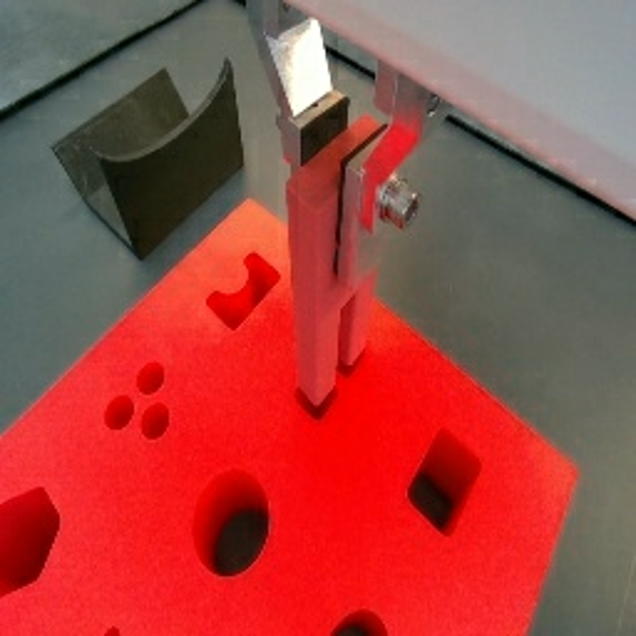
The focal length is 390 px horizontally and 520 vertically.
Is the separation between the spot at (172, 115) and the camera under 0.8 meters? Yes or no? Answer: yes
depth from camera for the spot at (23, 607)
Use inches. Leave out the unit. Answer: 6.4
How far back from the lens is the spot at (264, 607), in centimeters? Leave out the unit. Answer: 16.1
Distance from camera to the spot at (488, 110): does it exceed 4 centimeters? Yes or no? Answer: yes
